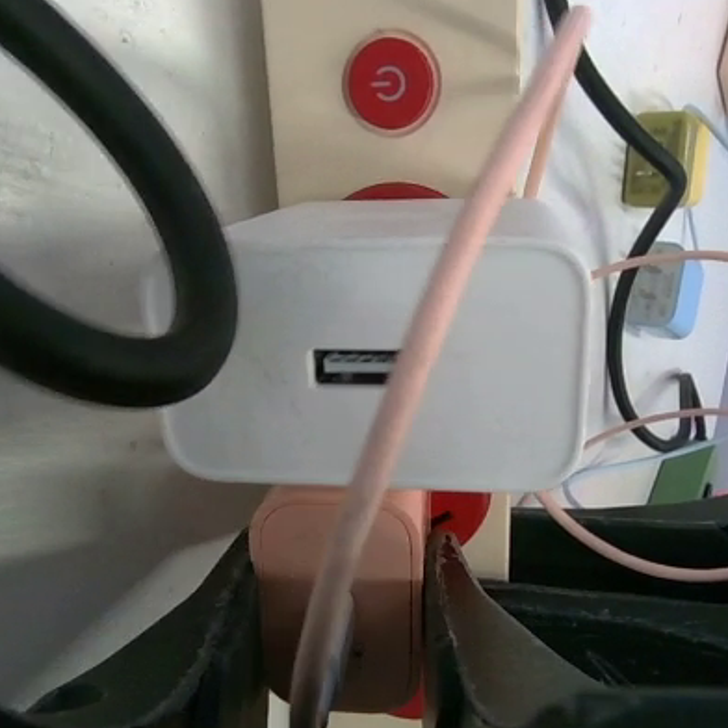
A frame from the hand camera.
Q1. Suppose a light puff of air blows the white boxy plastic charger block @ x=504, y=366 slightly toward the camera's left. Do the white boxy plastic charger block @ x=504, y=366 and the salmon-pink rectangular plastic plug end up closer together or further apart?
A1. closer together

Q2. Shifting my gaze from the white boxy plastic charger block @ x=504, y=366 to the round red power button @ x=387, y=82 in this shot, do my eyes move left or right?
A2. left

